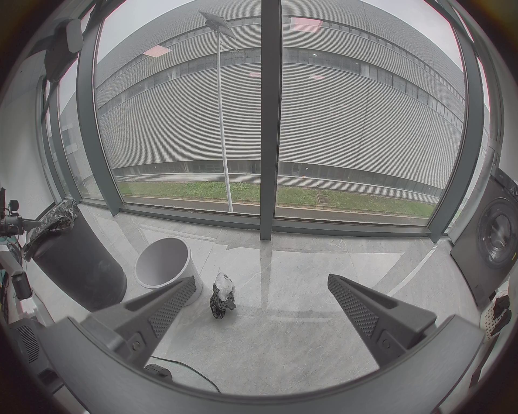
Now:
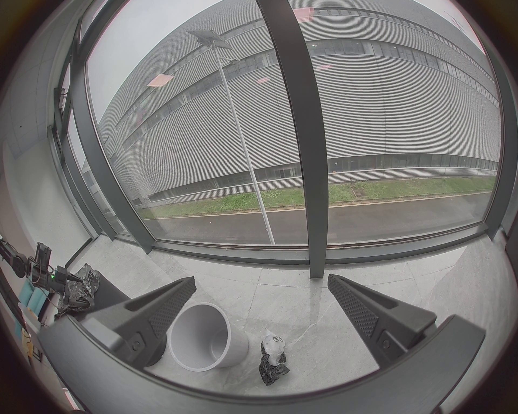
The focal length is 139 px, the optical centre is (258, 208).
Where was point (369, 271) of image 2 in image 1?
[309, 240]
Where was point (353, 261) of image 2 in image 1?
[297, 230]
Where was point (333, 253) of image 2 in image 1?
[280, 222]
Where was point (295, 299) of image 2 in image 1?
[245, 253]
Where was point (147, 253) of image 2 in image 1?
[114, 215]
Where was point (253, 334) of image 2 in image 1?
[207, 279]
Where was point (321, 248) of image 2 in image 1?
[268, 208]
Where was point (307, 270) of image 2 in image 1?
[258, 233]
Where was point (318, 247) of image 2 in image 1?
[266, 207]
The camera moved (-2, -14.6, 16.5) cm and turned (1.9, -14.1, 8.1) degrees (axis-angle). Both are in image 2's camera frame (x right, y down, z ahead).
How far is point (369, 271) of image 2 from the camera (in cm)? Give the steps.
Same point in image 1: (309, 240)
Lens distortion: too large to triangulate
Estimated depth ≈ 53.6 cm
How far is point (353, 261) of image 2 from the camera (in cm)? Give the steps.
Same point in image 1: (297, 230)
Lens distortion: too large to triangulate
Estimated depth ≈ 59.2 cm
